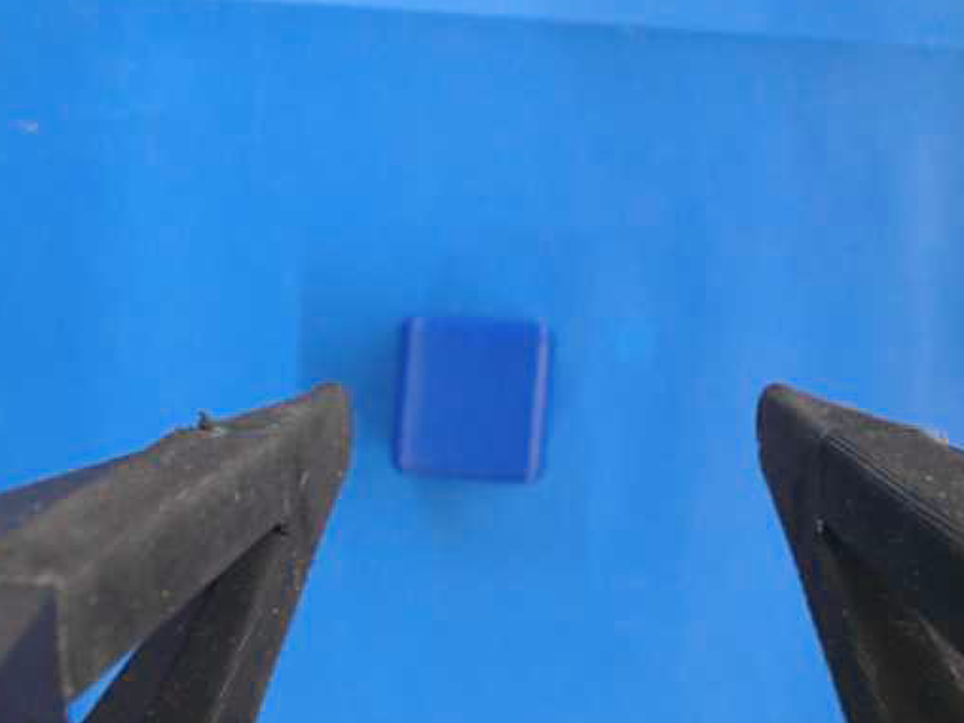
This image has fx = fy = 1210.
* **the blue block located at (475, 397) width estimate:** 1.5 in
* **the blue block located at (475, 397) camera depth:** 11.8 in
